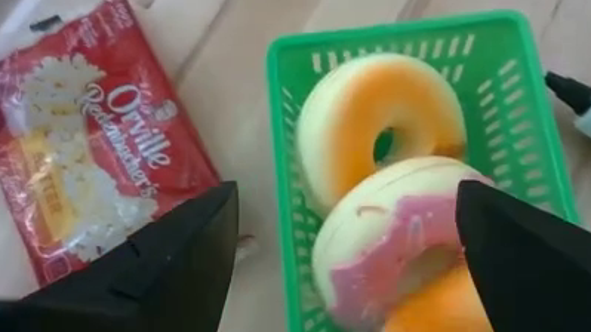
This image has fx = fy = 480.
To get the pink-frosted donut seen at x=399, y=251 centred in the shot as soon as possible, should the camera turn right or left?
Right
To centre the pink-frosted donut seen at x=399, y=251 in a zoomed-in view, which direction should the view window pan, right or left?
Right
Say someone nudges the red popcorn bag seen at x=73, y=160 straight away from the middle of the picture. Would it slide right or left?
Left
